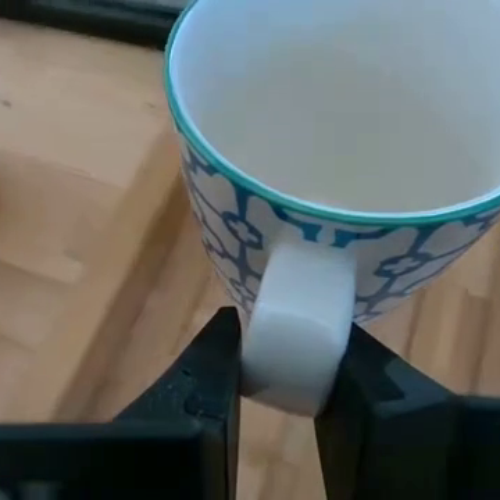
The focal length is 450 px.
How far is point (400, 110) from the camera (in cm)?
11.7
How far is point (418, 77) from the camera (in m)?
0.114
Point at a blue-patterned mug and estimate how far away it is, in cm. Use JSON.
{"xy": [372, 113], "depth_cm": 12.0}
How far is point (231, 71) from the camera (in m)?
0.112
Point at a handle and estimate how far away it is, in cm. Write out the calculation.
Position in the image: (302, 314)
Endpoints: (277, 406), (322, 246)
Apparent span = √((322 − 277)² + (406 − 246)²) = 166 px
Physical span ≈ 3.0 cm
Depth = focal length × physical span ÷ apparent span = 450 × 3.0 ÷ 166 = 8.1 cm
